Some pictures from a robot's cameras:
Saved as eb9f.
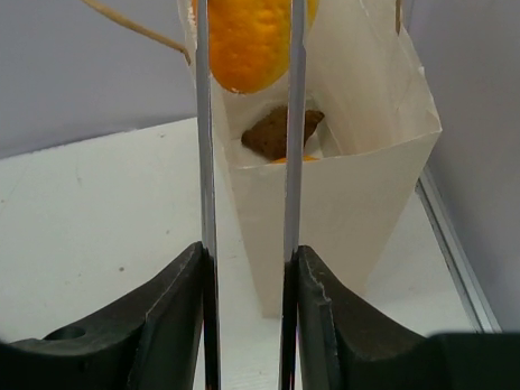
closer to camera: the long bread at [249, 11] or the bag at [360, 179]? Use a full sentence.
For the long bread at [249, 11] versus the bag at [360, 179], closer to the camera is the long bread.
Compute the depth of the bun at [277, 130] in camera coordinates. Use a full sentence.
The distance from the camera to the bun at [277, 130] is 23 inches.
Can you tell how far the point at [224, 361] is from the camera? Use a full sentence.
In this image, the depth of the point at [224, 361] is roughly 19 inches.
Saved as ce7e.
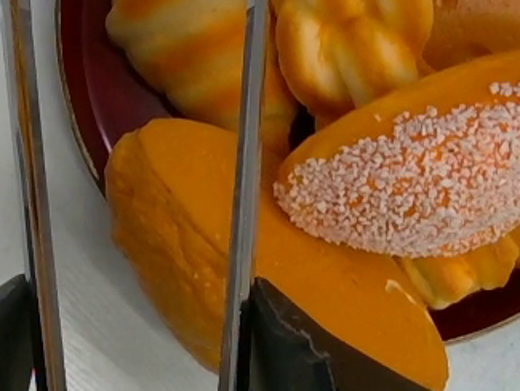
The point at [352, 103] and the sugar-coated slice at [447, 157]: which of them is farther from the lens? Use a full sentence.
Between the point at [352, 103] and the sugar-coated slice at [447, 157], the one lying at greater depth is the point at [352, 103].
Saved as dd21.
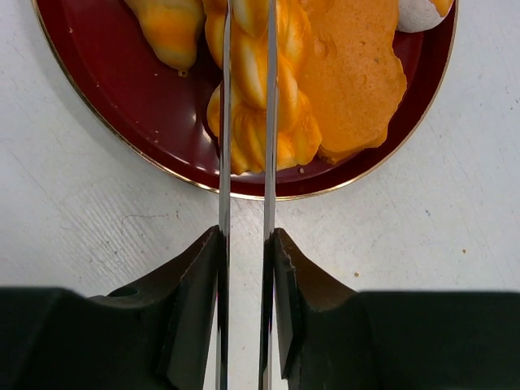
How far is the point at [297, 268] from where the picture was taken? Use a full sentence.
Seen from the camera, the point at [297, 268] lies at a depth of 4 inches.
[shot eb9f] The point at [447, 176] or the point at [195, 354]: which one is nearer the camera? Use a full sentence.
Of the point at [447, 176] and the point at [195, 354], the one in front from the camera's view is the point at [195, 354].
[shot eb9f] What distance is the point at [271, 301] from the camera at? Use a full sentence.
Along the camera's viewing axis, the point at [271, 301] is 18 inches out.
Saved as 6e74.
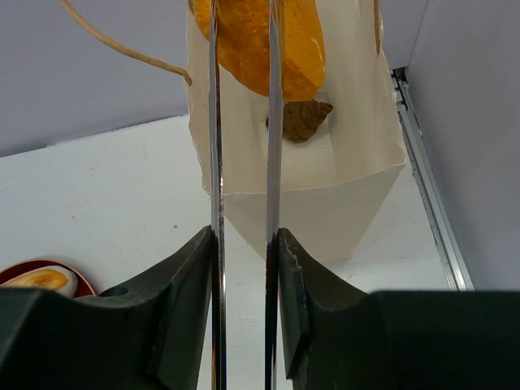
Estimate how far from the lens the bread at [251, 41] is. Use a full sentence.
From where the picture was taken, the bread at [251, 41] is about 6 inches away.
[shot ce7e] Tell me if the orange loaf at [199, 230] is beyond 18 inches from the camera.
no
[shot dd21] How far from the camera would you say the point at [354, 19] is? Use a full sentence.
Seen from the camera, the point at [354, 19] lies at a depth of 8 inches.
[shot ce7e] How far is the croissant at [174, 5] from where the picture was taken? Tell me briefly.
The croissant at [174, 5] is at a depth of 10 inches.
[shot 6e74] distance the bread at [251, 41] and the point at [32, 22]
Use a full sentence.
Measured in 3D, the distance from the bread at [251, 41] to the point at [32, 22] is 17 inches.
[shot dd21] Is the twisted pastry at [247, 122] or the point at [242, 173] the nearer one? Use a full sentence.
Of the twisted pastry at [247, 122] and the point at [242, 173], nearest the camera position is the twisted pastry at [247, 122].
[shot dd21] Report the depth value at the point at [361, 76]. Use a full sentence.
The point at [361, 76] has a depth from the camera of 8 inches.
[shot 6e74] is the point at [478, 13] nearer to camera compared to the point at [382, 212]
yes
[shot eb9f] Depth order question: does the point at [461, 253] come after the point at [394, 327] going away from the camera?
yes
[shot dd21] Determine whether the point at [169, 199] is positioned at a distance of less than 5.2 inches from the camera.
no
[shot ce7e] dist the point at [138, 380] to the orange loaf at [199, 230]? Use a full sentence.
The direct distance between the point at [138, 380] and the orange loaf at [199, 230] works out to 5 inches.
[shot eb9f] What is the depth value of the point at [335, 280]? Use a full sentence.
The point at [335, 280] has a depth from the camera of 4 inches.
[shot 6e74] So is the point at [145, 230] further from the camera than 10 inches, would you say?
yes
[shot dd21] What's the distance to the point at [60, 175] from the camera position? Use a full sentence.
Along the camera's viewing axis, the point at [60, 175] is 8 inches out.
